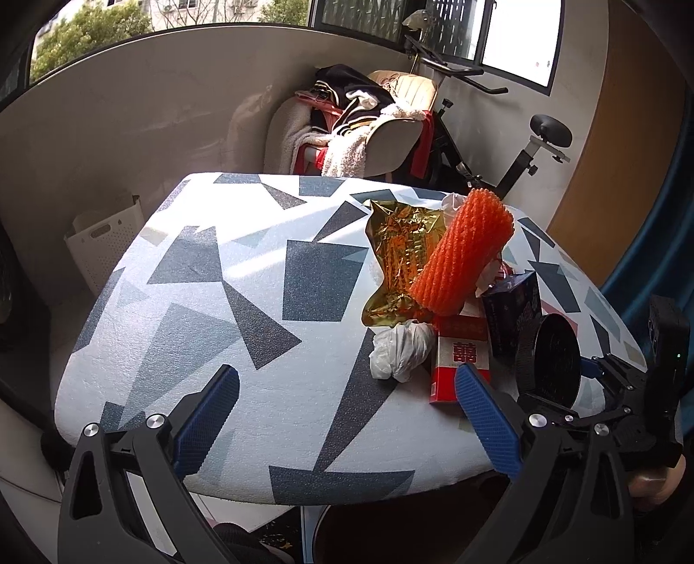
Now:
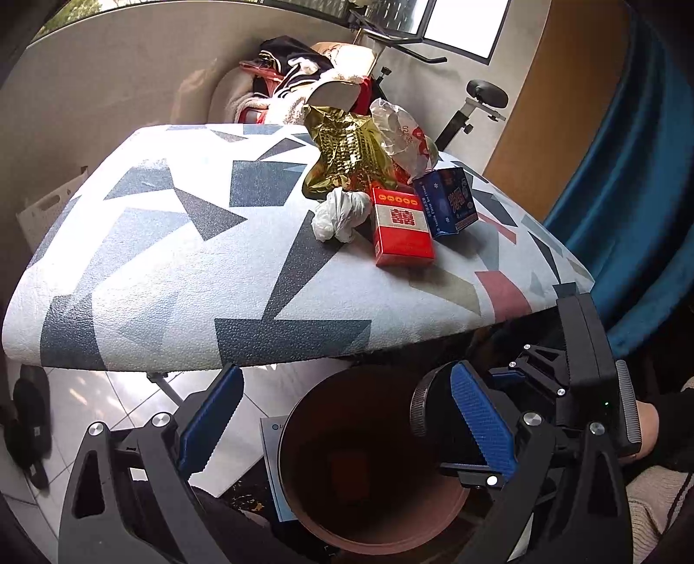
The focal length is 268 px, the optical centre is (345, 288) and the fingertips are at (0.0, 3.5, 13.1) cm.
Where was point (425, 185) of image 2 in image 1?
[494, 304]
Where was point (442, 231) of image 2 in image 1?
[503, 351]
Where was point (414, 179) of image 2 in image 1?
[484, 296]
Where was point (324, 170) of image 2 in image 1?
[387, 290]
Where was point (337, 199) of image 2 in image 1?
[398, 340]
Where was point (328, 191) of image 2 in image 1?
[390, 319]
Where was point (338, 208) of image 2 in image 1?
[398, 352]
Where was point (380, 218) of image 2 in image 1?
[441, 356]
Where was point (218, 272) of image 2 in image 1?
[272, 413]
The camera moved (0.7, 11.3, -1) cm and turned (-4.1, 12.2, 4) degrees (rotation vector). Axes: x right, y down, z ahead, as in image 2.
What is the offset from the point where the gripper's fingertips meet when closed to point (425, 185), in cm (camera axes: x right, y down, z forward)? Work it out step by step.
In image 1: (494, 304)
Lens distortion: too large to triangulate
Depth ≈ 29.6 cm
Right of the camera ≈ 9.7 cm
Down from the camera ≈ -12.4 cm
From the fingertips = (right, down, depth) − fingertips = (9.7, -12.4, 29.6) − (0.0, 3.5, 13.1) = (9.7, -15.9, 16.5) cm
Would the fingertips close on that exact spot? no
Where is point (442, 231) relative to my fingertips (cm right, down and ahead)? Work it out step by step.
In image 1: (503, 351)
Lens distortion: too large to triangulate
Depth ≈ 30.8 cm
Right of the camera ≈ 11.9 cm
Down from the camera ≈ -7.0 cm
From the fingertips = (right, down, depth) − fingertips = (11.9, -7.0, 30.8) − (0.0, 3.5, 13.1) = (11.9, -10.5, 17.7) cm
Would the fingertips close on that exact spot? no
